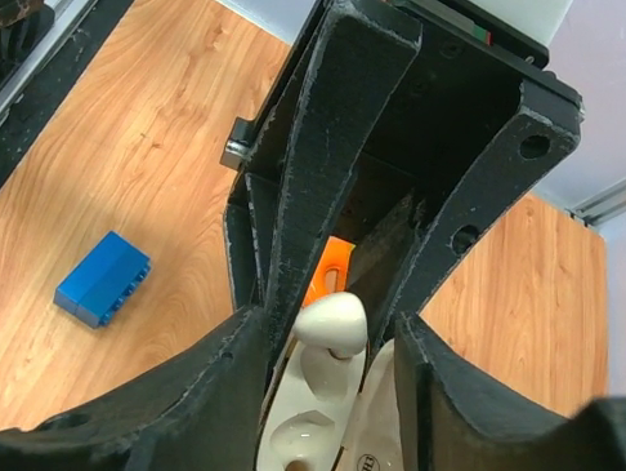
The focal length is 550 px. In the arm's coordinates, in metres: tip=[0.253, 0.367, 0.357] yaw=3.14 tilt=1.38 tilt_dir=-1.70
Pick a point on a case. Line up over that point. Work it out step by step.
Case: pixel (307, 420)
Where the gripper would land: (328, 322)
Gap right in the image ≈ -0.001 m
Gap up in the image ≈ -0.025 m
Image right, in the arm's axes = (cos(yaw), sin(yaw)) = (cos(3.14), sin(3.14)) = (-1.000, 0.002)
Image up, in the arm's axes = (-sin(yaw), cos(yaw)) = (-0.002, -1.000)
Move = gap right * image right + gap up * image up = -0.001 * (-1.000, 0.002) + (-0.025) * (-0.002, -1.000) = (0.001, 0.025) m
New position = tip + move = (0.253, 0.367) + (0.001, 0.025) = (0.254, 0.392) m
Length of the move = sqrt(0.001^2 + 0.025^2) = 0.025 m
Lined up before moving (within 0.02 m)? 0.025 >= 0.02, so no
